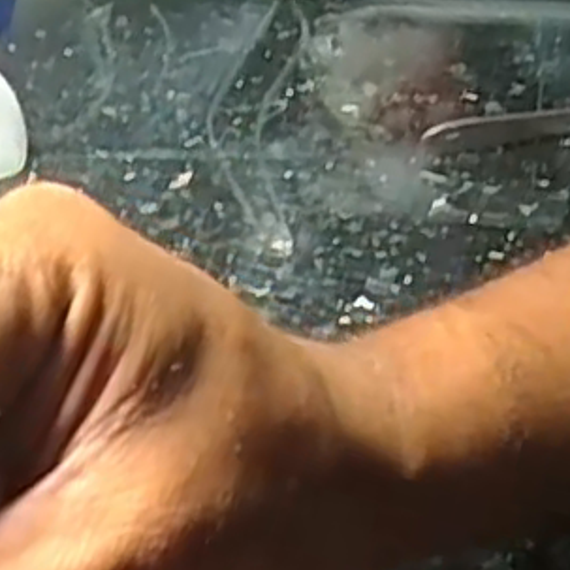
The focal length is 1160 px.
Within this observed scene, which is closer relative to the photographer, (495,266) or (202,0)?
(495,266)

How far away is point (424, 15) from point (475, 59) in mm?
85

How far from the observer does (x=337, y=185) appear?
421 millimetres

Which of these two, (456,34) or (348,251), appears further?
(456,34)

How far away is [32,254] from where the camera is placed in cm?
16.8

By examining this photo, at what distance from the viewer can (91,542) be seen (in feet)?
0.530

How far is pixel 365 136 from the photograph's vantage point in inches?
17.45

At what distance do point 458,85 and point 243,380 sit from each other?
1.019 feet

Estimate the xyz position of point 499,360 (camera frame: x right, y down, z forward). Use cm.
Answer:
(4.2, 1.5, 23.2)

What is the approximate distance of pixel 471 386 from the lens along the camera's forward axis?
0.228 meters

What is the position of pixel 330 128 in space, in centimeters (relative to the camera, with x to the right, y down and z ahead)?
(1.8, -6.1, 44.9)

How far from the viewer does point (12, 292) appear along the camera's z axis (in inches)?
6.43

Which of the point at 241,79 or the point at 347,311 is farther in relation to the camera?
the point at 241,79

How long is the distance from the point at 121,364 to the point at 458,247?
0.235 m

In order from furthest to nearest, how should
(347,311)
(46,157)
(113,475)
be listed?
1. (46,157)
2. (347,311)
3. (113,475)

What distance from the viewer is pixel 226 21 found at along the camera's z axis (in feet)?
1.715

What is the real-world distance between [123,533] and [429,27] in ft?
1.427

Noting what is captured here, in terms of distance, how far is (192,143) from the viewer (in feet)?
1.465

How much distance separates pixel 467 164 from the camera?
16.80 inches

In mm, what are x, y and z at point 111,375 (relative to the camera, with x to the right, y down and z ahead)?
(-25, 13, 170)

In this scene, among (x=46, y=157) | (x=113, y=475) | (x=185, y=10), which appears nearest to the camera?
(x=113, y=475)

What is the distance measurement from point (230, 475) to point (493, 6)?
1.387 ft

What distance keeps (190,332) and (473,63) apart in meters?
0.327
